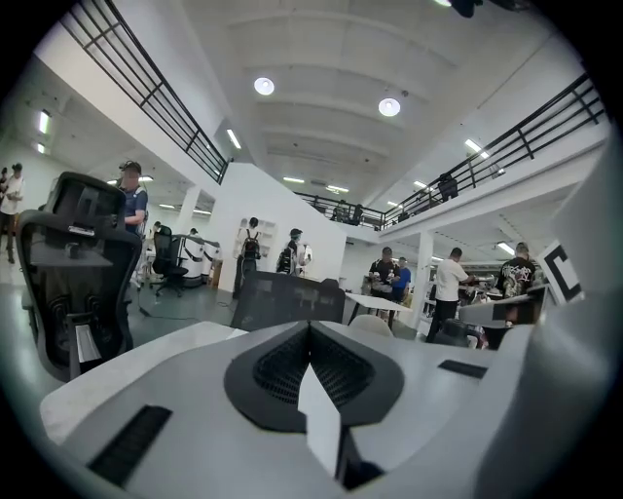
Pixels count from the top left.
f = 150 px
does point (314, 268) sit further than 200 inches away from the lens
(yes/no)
no
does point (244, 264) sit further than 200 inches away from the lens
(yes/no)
no
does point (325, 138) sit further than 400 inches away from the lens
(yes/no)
no
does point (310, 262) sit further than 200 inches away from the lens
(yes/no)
no
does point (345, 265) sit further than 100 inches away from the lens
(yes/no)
yes
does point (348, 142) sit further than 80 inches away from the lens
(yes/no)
yes
